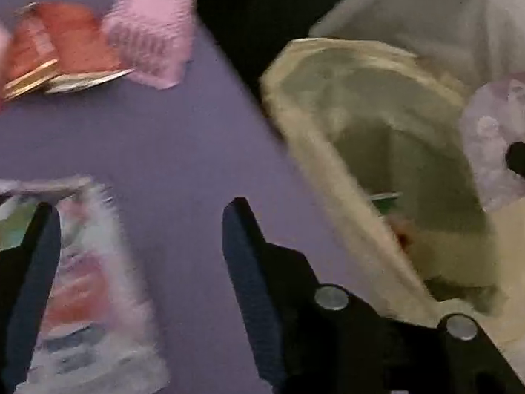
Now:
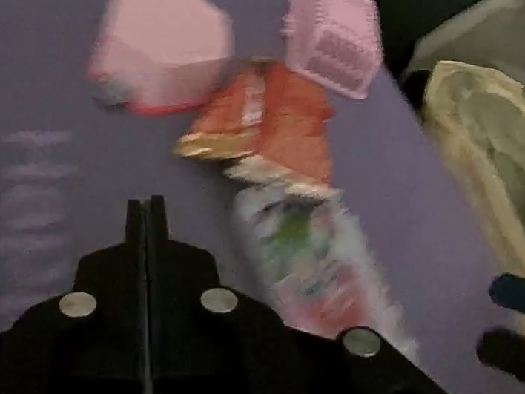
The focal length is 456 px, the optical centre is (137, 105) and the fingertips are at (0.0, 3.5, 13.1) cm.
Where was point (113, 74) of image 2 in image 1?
out of view
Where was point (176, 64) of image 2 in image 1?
out of view
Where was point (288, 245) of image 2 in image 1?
[12, 231]
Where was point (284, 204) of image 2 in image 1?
[18, 195]
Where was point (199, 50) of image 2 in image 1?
out of view
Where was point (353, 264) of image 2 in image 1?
[100, 254]
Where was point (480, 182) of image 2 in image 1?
[317, 160]
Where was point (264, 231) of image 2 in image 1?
out of view
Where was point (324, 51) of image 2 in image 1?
[117, 43]
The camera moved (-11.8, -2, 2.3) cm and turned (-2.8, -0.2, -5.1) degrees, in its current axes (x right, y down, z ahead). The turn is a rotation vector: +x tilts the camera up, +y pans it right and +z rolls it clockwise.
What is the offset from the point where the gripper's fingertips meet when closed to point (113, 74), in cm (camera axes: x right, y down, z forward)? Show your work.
In image 1: out of view, so can't triangulate
Depth: about 21.0 cm
Right of the camera = (x - centre x) * depth / focal length = (113 - 137) * 21.0 / 456 = -1.1 cm
Down from the camera = (y - centre y) * depth / focal length = (74 - 105) * 21.0 / 456 = -1.4 cm
From the fingertips = (right, down, depth) - fingertips = (-1.1, -1.4, 21.0) - (0.0, 3.5, 13.1) = (-1.1, -4.9, 7.9) cm
Is that point where the fingertips would close? no
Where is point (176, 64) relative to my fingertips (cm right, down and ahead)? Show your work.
In image 1: out of view, so can't triangulate
Depth: about 19.8 cm
Right of the camera = (x - centre x) * depth / focal length = (176 - 137) * 19.8 / 456 = 1.7 cm
Down from the camera = (y - centre y) * depth / focal length = (64 - 105) * 19.8 / 456 = -1.8 cm
From the fingertips = (right, down, depth) - fingertips = (1.7, -1.8, 19.8) - (0.0, 3.5, 13.1) = (1.7, -5.3, 6.7) cm
Is that point where the fingertips would close? no
